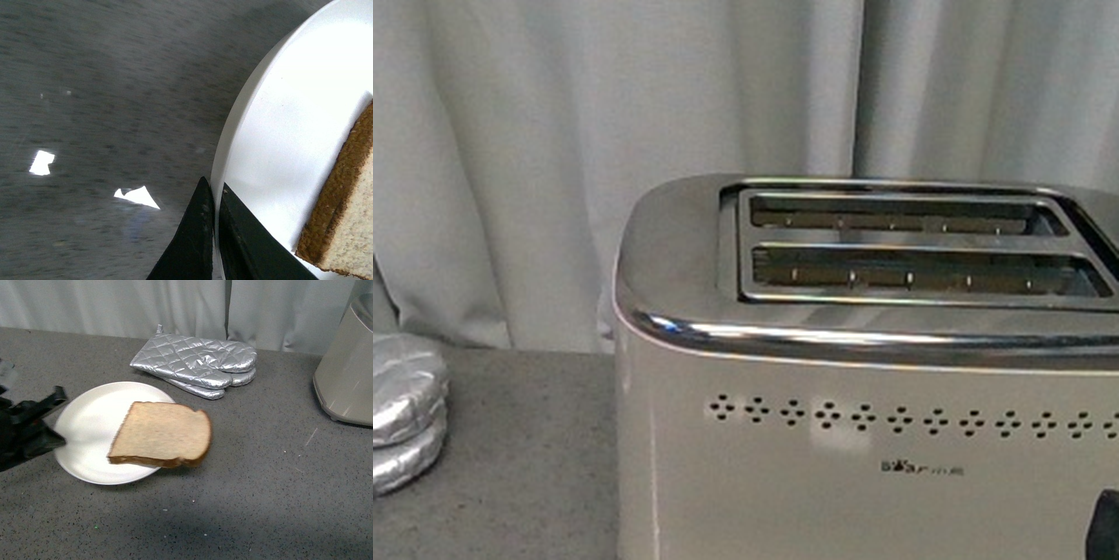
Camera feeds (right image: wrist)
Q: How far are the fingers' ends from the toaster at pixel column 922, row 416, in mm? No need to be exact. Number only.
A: 251
